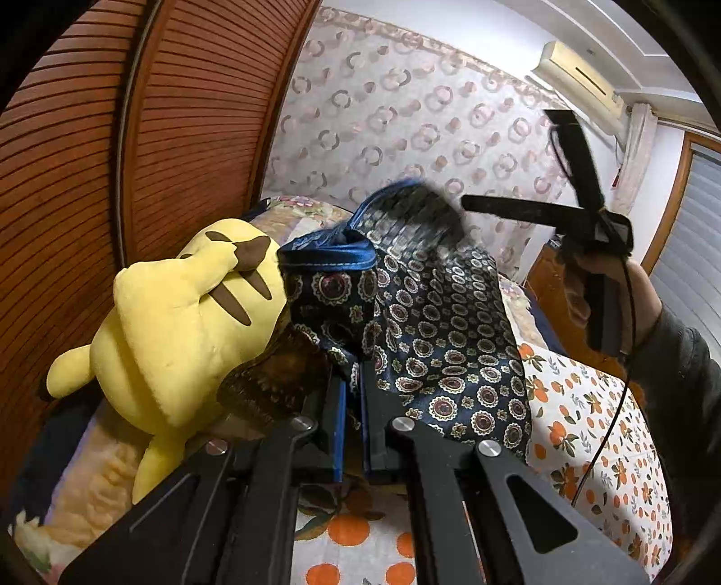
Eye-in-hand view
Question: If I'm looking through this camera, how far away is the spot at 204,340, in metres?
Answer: The depth is 0.29 metres.

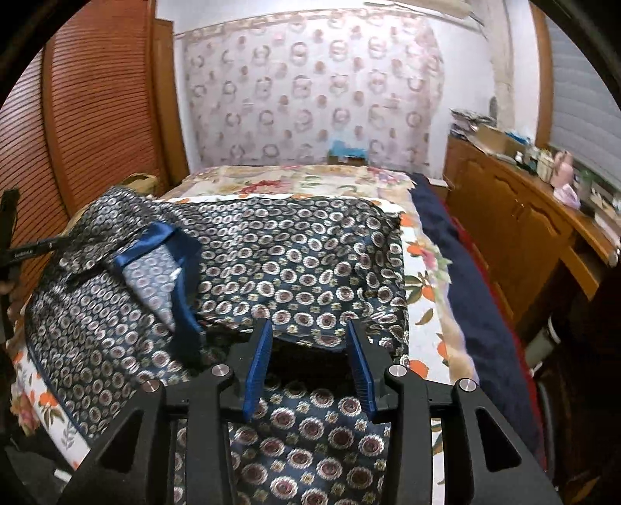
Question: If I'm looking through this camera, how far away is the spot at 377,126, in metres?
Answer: The depth is 1.74 metres.

